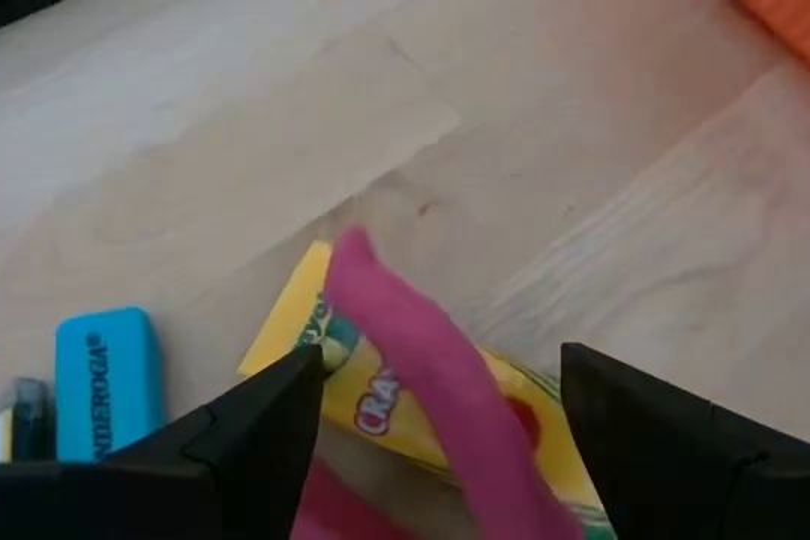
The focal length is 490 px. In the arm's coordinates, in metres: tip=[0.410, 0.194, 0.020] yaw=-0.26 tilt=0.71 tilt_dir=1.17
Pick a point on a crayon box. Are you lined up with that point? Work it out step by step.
Crayon box: pixel (359, 393)
Where the gripper would land if lowered vertically: (439, 359)
Gap right in the image ≈ -0.018 m
Gap up in the image ≈ -0.008 m
Image right, in the arm's axes = (cos(yaw), sin(yaw)) = (cos(-0.26), sin(-0.26)) = (0.966, -0.257)
Image up, in the arm's axes = (-sin(yaw), cos(yaw)) = (0.257, 0.966)
Move = gap right · image right + gap up · image up = -0.018 · (0.966, -0.257) + (-0.008) · (0.257, 0.966) = (-0.019, -0.003) m
Target = tip + move = (0.410, 0.194) + (-0.019, -0.003) = (0.391, 0.191) m
Distance to move = √((-0.019)² + (-0.003)²) = 0.019 m
Lined up (within 0.02 m)? 0.019 < 0.02, so yes
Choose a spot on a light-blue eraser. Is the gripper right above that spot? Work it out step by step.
Light-blue eraser: pixel (101, 381)
Where the gripper would land if lowered vertically: (439, 359)
Gap right in the image ≈ -0.076 m
Gap up in the image ≈ -0.005 m
Image right, in the arm's axes = (cos(yaw), sin(yaw)) = (cos(-0.26), sin(-0.26)) = (0.966, -0.257)
Image up, in the arm's axes = (-sin(yaw), cos(yaw)) = (0.257, 0.966)
Move = gap right · image right + gap up · image up = -0.076 · (0.966, -0.257) + (-0.005) · (0.257, 0.966) = (-0.075, 0.015) m
Target = tip + move = (0.410, 0.194) + (-0.075, 0.015) = (0.335, 0.209) m
Distance to move = √((-0.075)² + 0.015²) = 0.076 m
Lined up (within 0.02 m)? 0.076 ≥ 0.02, so no
